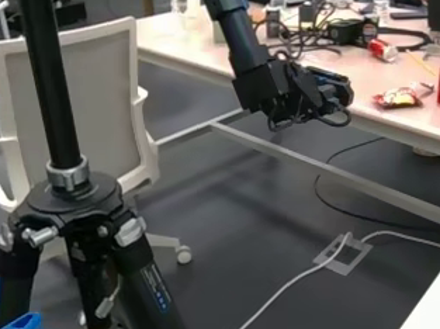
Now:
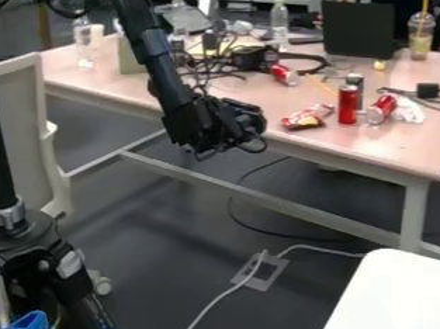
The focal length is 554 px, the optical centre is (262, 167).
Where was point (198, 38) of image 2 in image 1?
[296, 10]
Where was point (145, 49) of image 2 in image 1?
[219, 4]
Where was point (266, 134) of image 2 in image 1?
[353, 108]
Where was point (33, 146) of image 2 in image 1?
[123, 111]
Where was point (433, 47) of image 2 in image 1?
out of view
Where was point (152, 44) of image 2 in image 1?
out of view
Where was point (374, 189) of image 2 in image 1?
out of view
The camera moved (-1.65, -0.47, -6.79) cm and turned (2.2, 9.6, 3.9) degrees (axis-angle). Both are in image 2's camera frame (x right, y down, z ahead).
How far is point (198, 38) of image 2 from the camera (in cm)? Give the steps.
In image 1: (296, 10)
Lens distortion: small
Corrected for the turn = (296, 10) rotated by (-2.2, -9.6, -3.9) degrees = (193, 33)
Disparity in x = 193 - 198 = -5 px, too small to triangulate
Depth by eye ≈ 247.3 cm
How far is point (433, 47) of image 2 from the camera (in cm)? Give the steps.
In image 1: out of view, so can't triangulate
Depth by eye ≈ 258.9 cm
